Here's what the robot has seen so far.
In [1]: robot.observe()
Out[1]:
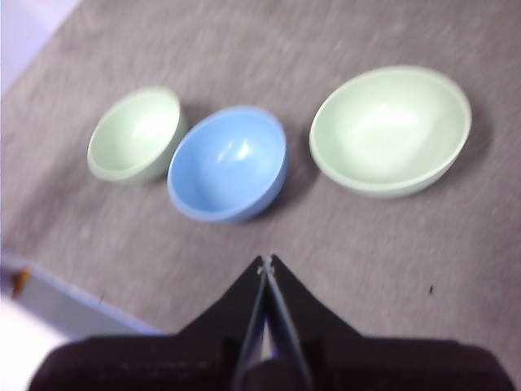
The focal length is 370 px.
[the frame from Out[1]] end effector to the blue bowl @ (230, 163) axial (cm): 30.9
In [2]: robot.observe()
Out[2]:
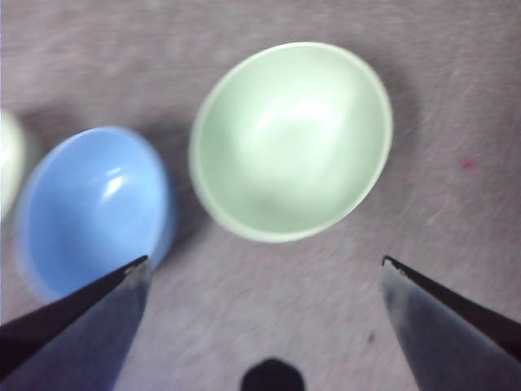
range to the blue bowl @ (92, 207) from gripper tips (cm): 26.0
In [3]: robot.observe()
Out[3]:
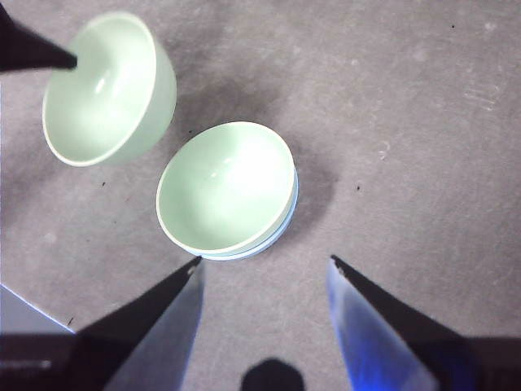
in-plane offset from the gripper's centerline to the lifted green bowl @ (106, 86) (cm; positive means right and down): [-16.5, -3.9]
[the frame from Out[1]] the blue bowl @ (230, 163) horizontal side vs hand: left
